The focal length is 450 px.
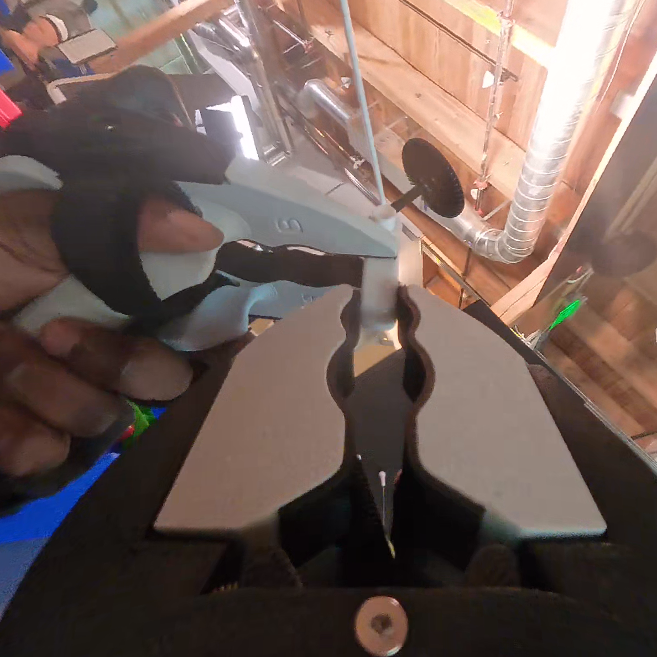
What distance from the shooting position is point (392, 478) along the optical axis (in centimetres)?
70.6

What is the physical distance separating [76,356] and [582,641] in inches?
5.52

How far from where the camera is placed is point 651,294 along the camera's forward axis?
2.944m

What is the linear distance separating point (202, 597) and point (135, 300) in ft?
0.333

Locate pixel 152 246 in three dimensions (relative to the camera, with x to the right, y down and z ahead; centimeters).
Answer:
(-4.8, -2.3, 13.2)

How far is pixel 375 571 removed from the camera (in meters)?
0.394

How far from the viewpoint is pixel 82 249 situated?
0.425 ft

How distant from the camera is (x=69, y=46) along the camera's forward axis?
3.528 meters

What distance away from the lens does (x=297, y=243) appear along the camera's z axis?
0.474 ft

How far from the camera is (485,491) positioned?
0.067 m

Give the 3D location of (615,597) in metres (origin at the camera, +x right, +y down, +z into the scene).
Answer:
(0.037, 0.034, 0.053)

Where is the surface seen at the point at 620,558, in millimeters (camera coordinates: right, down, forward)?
(40, 31, 57)

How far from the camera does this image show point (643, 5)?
2.045 m

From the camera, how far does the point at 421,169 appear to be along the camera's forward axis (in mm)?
2007
